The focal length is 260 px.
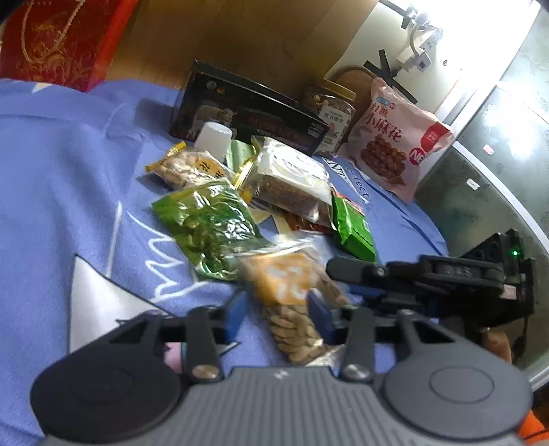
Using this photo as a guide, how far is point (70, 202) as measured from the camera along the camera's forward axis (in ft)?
0.430

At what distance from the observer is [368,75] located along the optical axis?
502 mm

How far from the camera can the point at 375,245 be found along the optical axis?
0.326 meters

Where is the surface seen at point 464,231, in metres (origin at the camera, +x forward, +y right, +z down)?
(0.590, 0.522, -0.012)

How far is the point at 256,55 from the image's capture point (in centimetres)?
40.8

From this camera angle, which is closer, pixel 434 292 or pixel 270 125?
pixel 434 292

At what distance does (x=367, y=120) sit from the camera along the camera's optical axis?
540 mm

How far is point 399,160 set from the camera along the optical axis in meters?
0.532

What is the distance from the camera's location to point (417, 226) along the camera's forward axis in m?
0.500

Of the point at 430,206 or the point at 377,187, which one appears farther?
the point at 430,206

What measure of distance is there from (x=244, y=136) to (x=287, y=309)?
23.6cm

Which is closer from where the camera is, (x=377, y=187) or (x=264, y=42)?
(x=264, y=42)

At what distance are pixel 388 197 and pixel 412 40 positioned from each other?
0.377 m

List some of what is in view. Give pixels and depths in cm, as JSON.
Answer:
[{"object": "peanut bag", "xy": [188, 168], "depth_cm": 20.6}, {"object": "green bag", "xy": [209, 226], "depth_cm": 18.1}]

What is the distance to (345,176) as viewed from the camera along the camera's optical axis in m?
0.484

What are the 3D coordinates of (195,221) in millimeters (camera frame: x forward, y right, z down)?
(177, -62, -10)

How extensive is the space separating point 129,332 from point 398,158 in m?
0.600

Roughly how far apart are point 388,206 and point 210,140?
1.266ft
